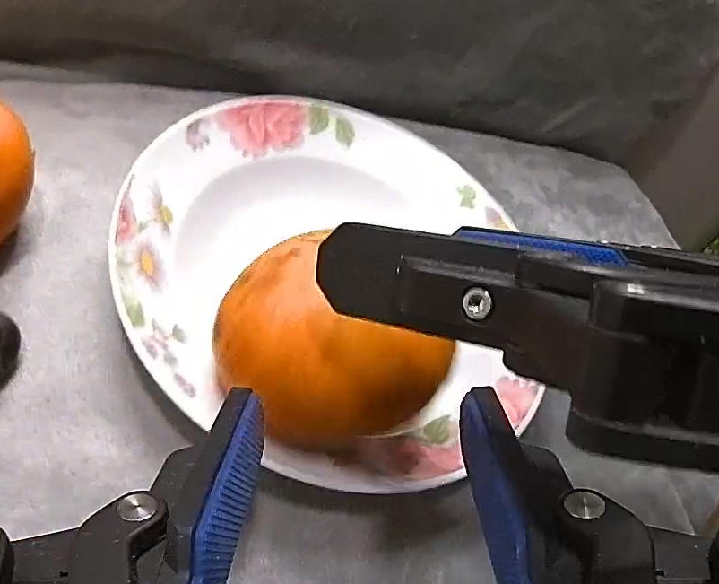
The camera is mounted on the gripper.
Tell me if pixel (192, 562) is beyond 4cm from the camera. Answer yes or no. yes
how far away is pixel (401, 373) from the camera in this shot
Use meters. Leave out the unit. 0.133
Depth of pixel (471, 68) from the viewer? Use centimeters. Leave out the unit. 33.2
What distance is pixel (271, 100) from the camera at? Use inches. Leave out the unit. 9.4
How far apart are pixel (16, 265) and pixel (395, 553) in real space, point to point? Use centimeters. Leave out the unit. 17.0
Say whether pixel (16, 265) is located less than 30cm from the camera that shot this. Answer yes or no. yes
